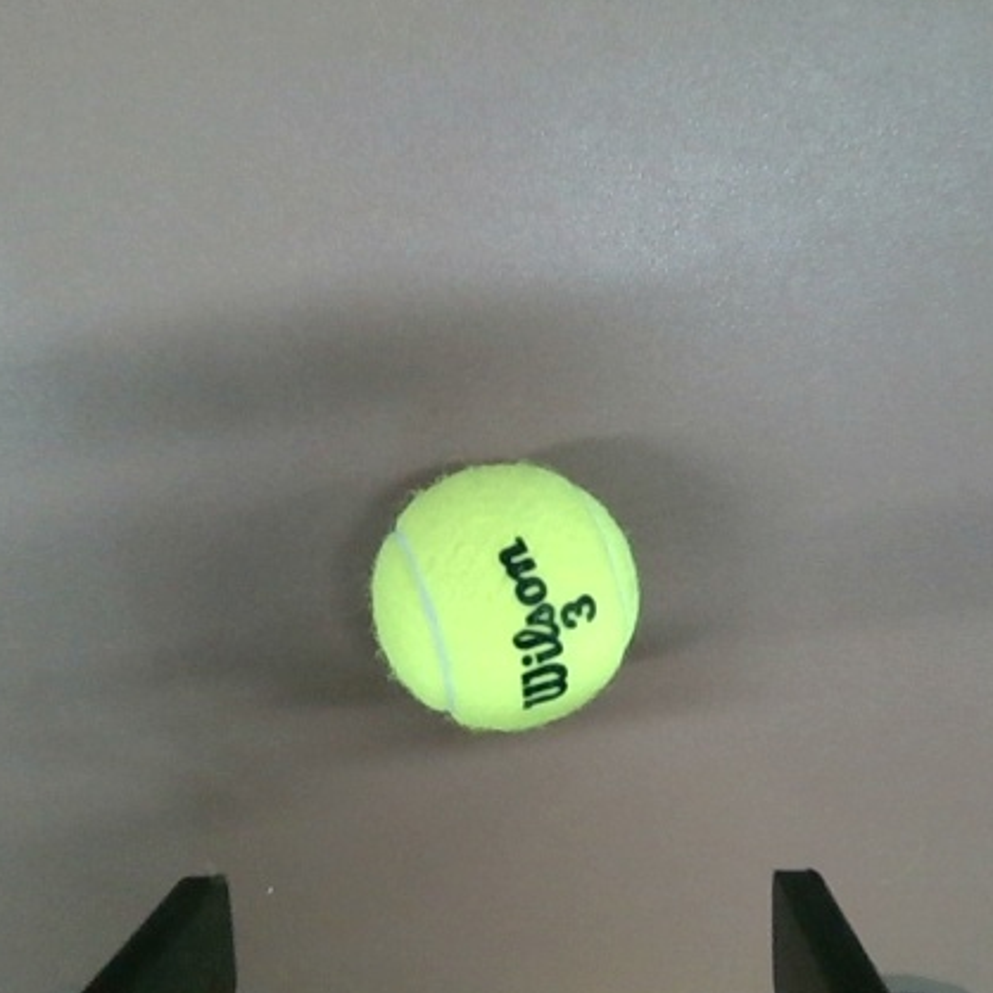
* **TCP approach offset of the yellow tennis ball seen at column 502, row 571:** 5.1 centimetres
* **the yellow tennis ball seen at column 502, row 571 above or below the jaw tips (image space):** above
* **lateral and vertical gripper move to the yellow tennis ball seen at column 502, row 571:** left 0.3 centimetres; up 5.1 centimetres
